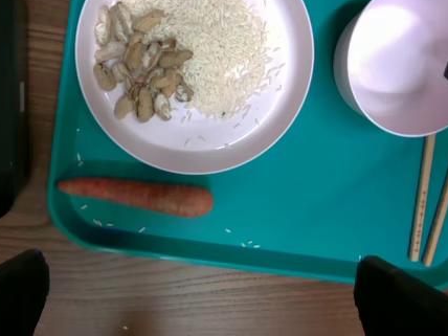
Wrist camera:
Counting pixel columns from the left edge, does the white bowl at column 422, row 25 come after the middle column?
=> yes
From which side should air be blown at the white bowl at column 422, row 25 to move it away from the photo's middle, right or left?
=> left
